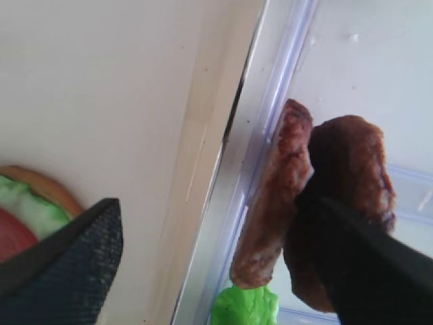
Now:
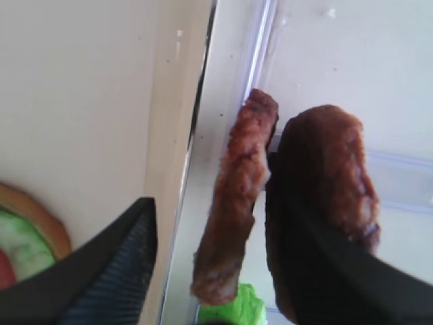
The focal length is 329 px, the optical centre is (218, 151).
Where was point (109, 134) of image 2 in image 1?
[145, 132]
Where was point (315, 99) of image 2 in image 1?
[335, 112]
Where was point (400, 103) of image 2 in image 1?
[409, 122]
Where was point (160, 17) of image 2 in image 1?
[203, 29]
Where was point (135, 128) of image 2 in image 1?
[169, 128]
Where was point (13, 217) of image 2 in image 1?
[49, 205]
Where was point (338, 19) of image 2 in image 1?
[361, 43]
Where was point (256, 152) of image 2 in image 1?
[302, 152]
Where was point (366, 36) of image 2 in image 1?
[384, 60]
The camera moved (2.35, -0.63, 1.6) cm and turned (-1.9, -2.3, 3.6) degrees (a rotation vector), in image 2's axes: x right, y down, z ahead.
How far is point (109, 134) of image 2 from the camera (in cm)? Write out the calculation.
Same point in image 1: (145, 132)
Lens distortion: small
With the camera's turn undone = (145, 132) rotated by (1.9, 2.3, -3.6) degrees = (157, 125)
Disparity in x = 157 - 109 = 48 px
Pixels from centre = 157 - 218 = -61 px
Depth = (focal length * move right - pixels from centre * move ahead) / disparity = (329 * 2.35 - (-61) * 1.6) / 48 = (773.15 - (-97.6)) / 48 = 870.75 / 48 = 18.1 cm
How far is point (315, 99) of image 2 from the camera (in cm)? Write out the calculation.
Same point in image 1: (335, 112)
Lens distortion: small
With the camera's turn undone = (335, 112) rotated by (1.9, 2.3, -3.6) degrees = (348, 92)
Disparity in x = 348 - 315 = 33 px
Pixels from centre = 348 - 218 = 130 px
Depth = (focal length * move right - pixels from centre * move ahead) / disparity = (329 * 2.35 - 130 * 1.6) / 33 = (773.15 - 208) / 33 = 565.15 / 33 = 17.1 cm
